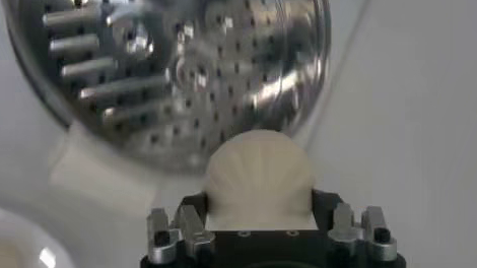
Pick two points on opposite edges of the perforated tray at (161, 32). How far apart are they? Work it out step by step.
Real size ≈ 29.2 cm
Opposite edges: (14, 51), (329, 51)
Size in the image = 329 - 14 = 315 px
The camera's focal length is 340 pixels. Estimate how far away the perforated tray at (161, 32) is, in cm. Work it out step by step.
Depth = focal length * real size / size in the image = 340 * 29.2 / 315 = 31.5 cm
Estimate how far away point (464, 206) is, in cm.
39.0
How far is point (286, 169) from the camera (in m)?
0.226
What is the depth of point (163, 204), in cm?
47.8
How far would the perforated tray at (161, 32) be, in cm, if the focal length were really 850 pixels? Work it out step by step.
Depth = focal length * real size / size in the image = 850 * 29.2 / 315 = 78.8 cm
